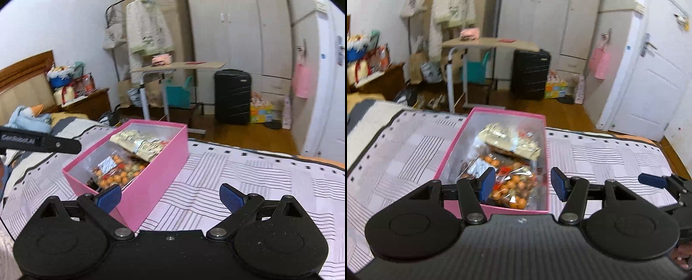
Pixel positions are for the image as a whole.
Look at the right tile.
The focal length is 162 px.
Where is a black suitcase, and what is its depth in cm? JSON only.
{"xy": [530, 74], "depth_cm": 149.7}
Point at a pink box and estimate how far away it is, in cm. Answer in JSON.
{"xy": [455, 148], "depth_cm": 33.9}
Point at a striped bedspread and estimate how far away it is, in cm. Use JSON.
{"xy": [605, 159], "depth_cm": 48.6}
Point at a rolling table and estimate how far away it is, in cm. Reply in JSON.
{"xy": [489, 43], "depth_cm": 81.0}
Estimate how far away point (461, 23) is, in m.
1.118
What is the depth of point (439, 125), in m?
0.517
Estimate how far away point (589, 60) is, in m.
1.560
